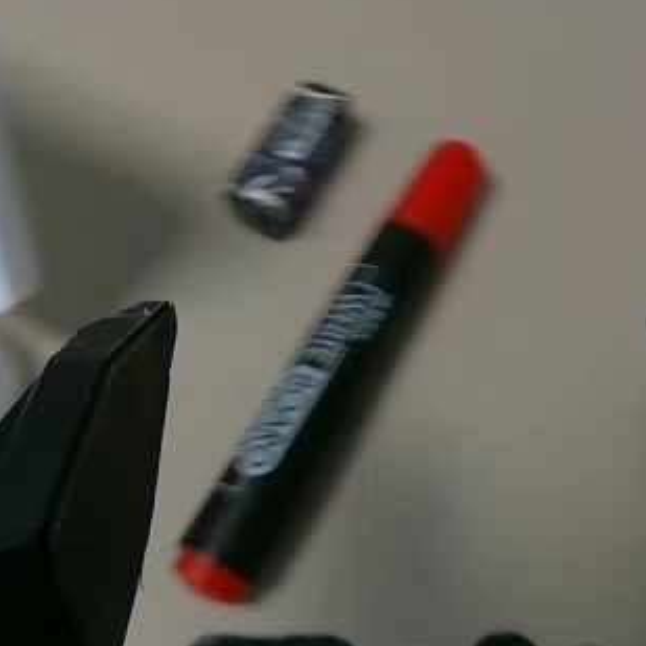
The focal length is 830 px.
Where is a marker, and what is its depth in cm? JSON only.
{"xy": [233, 540], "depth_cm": 16.4}
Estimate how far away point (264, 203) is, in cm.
20.9
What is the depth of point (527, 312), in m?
0.201
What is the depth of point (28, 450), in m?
0.082
